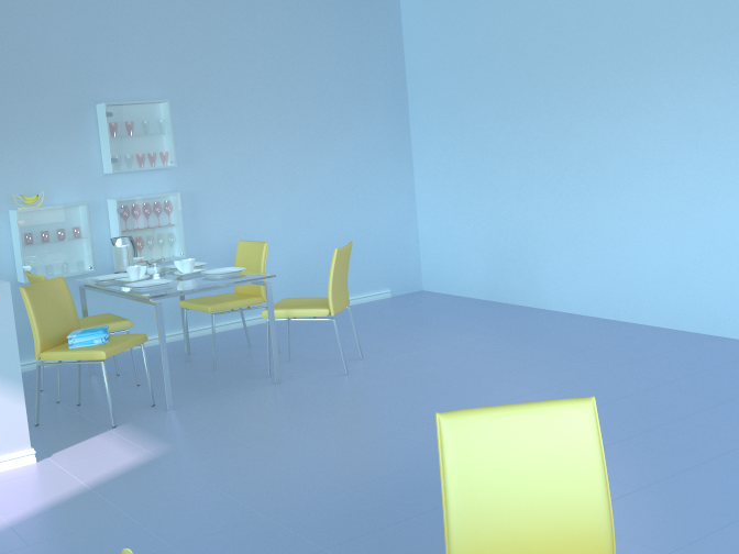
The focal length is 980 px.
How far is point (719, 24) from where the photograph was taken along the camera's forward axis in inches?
207

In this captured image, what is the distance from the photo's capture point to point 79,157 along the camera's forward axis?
6.29 m

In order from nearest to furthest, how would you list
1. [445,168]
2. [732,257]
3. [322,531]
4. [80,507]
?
[322,531] → [80,507] → [732,257] → [445,168]

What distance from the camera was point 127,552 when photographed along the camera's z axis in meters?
1.49

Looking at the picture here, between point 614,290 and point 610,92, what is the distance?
48.7 inches

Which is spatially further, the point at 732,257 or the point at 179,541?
the point at 732,257

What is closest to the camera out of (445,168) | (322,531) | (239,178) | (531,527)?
(531,527)

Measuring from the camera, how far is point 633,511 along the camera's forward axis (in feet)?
10.6

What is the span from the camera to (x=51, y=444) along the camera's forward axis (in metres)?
4.54

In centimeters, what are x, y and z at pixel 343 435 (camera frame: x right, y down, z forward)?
(-11, 69, 429)

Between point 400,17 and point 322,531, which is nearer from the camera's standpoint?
point 322,531

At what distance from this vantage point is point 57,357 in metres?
4.77

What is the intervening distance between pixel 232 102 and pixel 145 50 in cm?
72

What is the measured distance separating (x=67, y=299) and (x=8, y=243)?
1.25 meters

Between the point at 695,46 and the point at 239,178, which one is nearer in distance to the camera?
the point at 695,46

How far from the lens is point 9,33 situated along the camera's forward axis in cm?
598

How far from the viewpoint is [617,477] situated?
3.53 meters

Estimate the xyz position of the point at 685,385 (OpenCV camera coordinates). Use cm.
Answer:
(149, 51, 462)

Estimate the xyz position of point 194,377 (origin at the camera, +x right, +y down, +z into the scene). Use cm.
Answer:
(-101, 58, 562)

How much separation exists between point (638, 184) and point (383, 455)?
2759 millimetres

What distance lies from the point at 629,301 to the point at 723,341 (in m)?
0.77

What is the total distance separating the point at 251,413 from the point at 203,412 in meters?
0.26

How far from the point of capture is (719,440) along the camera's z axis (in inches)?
151
